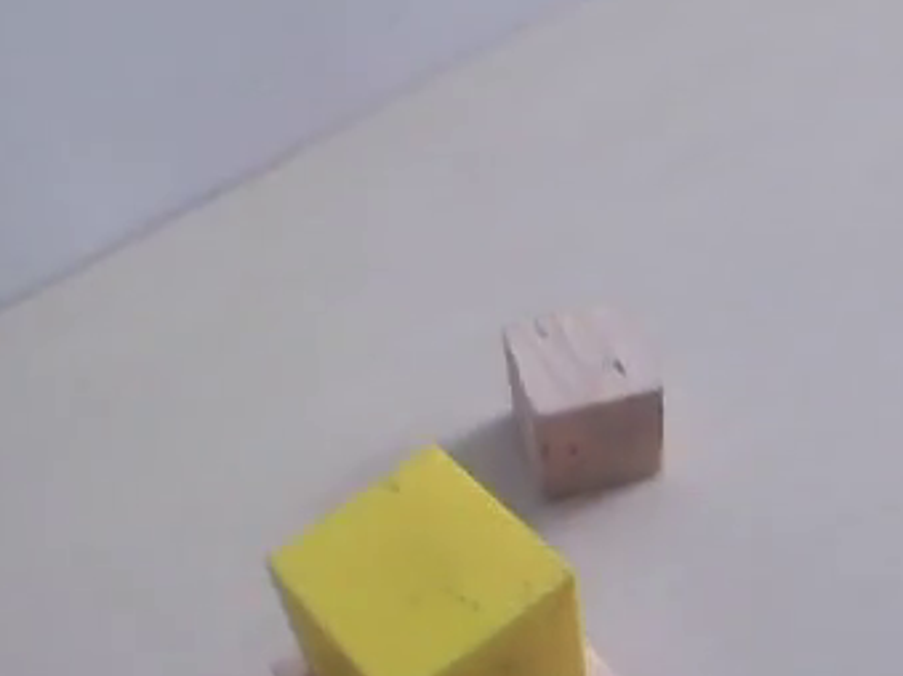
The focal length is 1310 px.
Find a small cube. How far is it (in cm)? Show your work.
Location: (582, 373)
Endpoints: (565, 311), (611, 486)
Size in the image = √((611 − 565)² + (486 − 311)²) = 181 px
Real size ≈ 7.1 cm
Depth = focal length × real size ÷ size in the image = 1310 × 7.1 ÷ 181 = 51.4 cm
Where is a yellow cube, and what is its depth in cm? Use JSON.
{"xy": [432, 608], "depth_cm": 33.7}
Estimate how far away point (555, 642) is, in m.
0.35
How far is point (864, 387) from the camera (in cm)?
52.5
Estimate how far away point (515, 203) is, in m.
0.64
